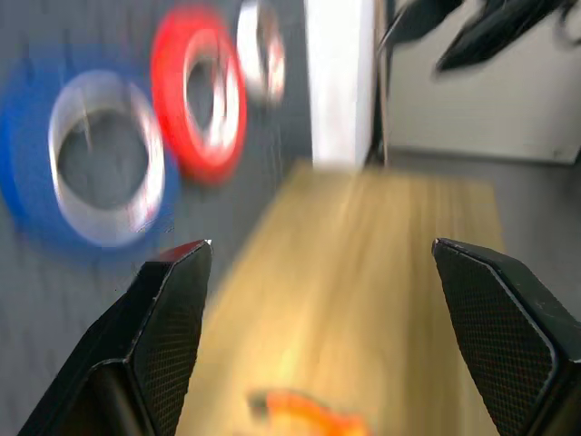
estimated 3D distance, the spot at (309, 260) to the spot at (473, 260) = 320 millimetres
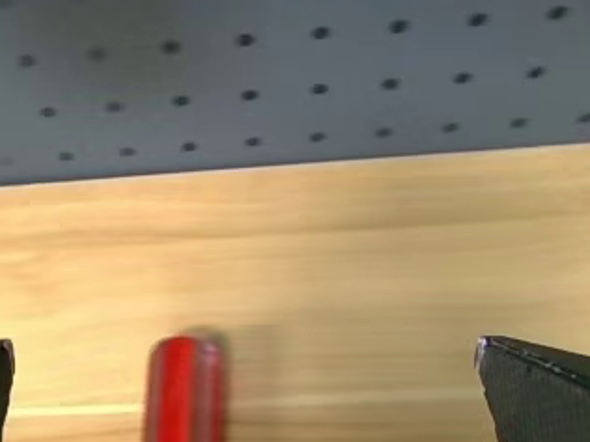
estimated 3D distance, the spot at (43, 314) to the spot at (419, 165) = 150 millimetres
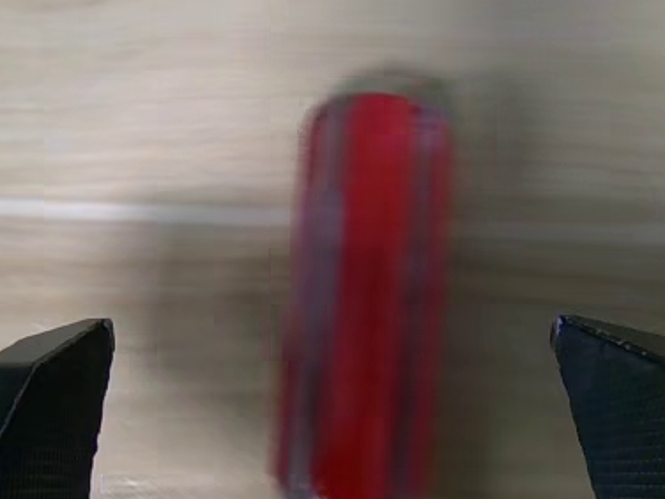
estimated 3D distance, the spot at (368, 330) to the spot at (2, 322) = 67 millimetres
